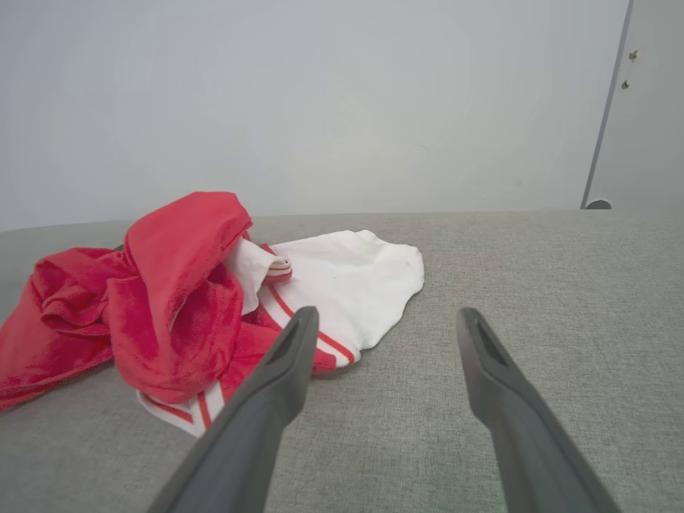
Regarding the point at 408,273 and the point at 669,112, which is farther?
the point at 669,112

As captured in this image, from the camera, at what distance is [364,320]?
0.229 m

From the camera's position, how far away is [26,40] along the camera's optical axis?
56.8 cm

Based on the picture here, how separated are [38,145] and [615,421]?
2.900 feet

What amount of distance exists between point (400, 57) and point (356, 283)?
0.382 m

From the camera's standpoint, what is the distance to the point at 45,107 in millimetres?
623

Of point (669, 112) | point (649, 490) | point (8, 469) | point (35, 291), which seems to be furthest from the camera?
point (669, 112)

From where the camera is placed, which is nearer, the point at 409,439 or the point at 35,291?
the point at 409,439

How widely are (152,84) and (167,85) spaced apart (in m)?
0.025

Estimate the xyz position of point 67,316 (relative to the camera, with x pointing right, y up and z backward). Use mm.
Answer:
(-169, -37, -233)

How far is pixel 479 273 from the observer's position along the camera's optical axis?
26.2cm

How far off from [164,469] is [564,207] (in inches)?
24.10

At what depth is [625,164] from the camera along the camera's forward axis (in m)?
0.506

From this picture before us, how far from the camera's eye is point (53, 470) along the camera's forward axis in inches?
7.48

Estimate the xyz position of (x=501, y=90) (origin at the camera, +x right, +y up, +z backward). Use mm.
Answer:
(227, 238, -481)

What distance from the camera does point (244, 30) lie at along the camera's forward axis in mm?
508

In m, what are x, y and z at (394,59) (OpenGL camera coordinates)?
(0.073, 0.278, -0.489)

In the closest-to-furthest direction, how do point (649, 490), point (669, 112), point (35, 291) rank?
point (649, 490), point (35, 291), point (669, 112)

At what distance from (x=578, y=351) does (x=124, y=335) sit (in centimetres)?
25.2

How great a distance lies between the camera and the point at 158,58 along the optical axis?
549 millimetres

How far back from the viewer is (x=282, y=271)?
24.7 centimetres

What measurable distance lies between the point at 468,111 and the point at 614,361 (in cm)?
42.4

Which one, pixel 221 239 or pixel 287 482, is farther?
pixel 221 239
